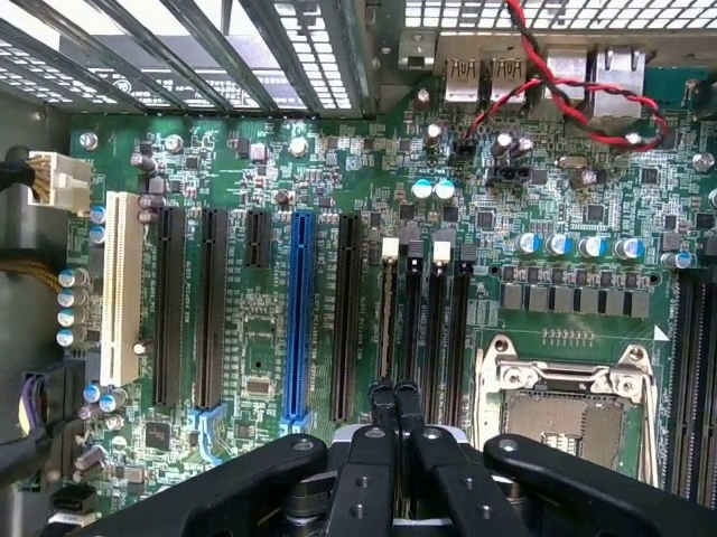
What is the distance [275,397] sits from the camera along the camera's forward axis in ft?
0.662

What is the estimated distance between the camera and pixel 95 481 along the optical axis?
0.211 meters

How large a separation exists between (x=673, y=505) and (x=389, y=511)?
5.1 cm

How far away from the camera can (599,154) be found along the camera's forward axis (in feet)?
0.608

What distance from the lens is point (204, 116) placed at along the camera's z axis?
200 millimetres

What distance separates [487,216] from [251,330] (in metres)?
0.117

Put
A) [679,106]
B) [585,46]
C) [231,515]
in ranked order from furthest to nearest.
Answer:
[679,106], [585,46], [231,515]

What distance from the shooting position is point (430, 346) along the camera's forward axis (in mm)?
189

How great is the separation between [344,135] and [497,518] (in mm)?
162

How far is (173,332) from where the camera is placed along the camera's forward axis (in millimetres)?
201

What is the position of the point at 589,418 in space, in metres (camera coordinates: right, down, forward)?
(0.099, 0.062, 0.186)

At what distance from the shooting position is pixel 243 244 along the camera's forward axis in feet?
0.659

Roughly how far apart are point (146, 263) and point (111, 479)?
0.106 m

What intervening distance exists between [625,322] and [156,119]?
22.7 cm

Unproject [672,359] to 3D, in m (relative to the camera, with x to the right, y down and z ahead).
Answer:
(0.133, 0.036, 0.185)

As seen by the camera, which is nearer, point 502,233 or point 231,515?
point 231,515

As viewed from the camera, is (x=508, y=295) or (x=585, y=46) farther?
(x=508, y=295)

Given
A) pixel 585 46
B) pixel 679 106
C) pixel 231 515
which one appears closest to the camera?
pixel 231 515

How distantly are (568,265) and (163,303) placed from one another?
0.584ft

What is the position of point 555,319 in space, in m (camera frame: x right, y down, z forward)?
(0.085, 0.020, 0.189)

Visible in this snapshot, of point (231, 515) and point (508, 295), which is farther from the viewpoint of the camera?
point (508, 295)

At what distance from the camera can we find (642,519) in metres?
0.075

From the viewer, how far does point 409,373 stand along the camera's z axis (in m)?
0.192
